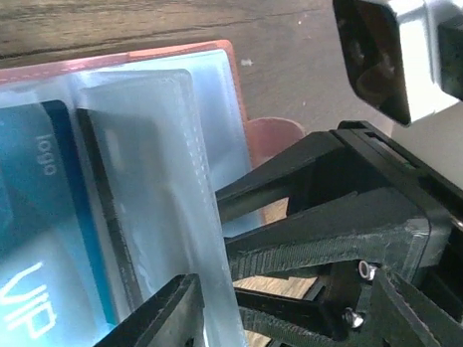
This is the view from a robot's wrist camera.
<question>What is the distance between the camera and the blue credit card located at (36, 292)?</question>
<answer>Around 10.7 centimeters</answer>
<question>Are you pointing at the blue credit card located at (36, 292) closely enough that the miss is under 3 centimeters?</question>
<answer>No</answer>
